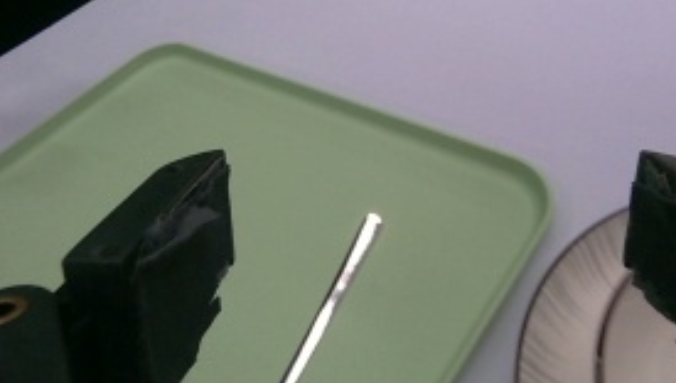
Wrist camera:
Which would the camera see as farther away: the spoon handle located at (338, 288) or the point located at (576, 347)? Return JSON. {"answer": "spoon handle"}
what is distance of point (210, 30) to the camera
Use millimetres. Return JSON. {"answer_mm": 496}
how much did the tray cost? Can't tell the tray's price from a photo.
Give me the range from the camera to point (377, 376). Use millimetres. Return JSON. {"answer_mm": 243}
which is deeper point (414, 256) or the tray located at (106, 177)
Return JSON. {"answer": "tray located at (106, 177)"}
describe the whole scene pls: A green tray with a raised rim sits on a pale surface, and a thin shiny metal piece lies on it, running out of the bottom of the frame. Part of a round, dark-rimmed plate shows at the lower right. Two dark, worn-looking gripper fingers come in from the left and right.
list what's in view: A green tray, a thin shiny metal utensil or rod, part of a round patterned plate, a pale surface and two dark gripper fingers.
